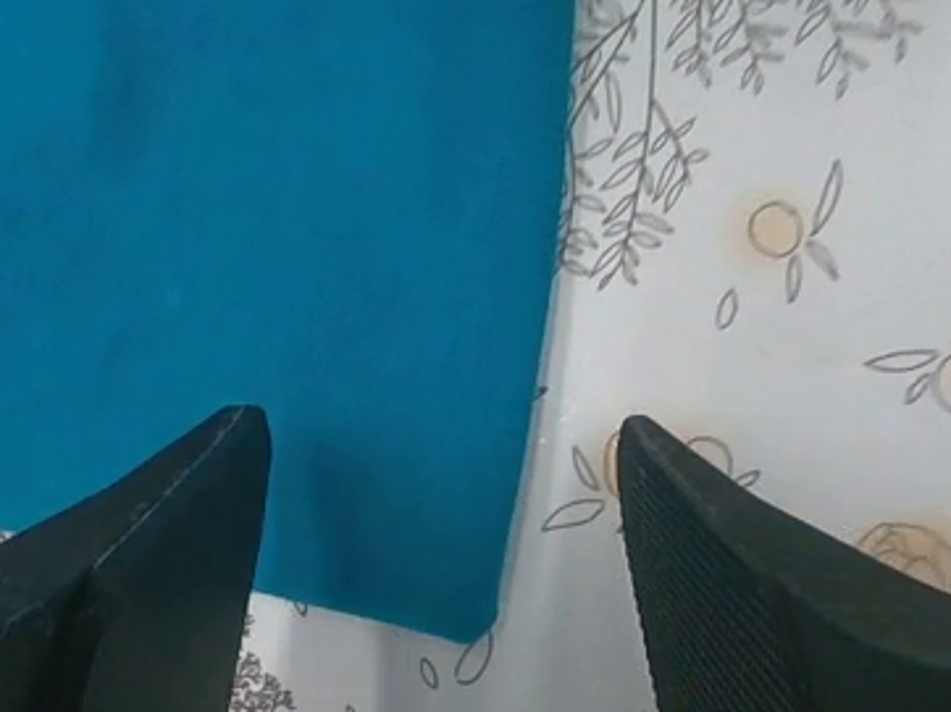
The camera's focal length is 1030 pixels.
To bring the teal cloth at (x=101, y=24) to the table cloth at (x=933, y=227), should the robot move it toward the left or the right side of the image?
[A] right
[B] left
[A] right
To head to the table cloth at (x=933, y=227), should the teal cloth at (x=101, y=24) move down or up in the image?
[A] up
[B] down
[B] down
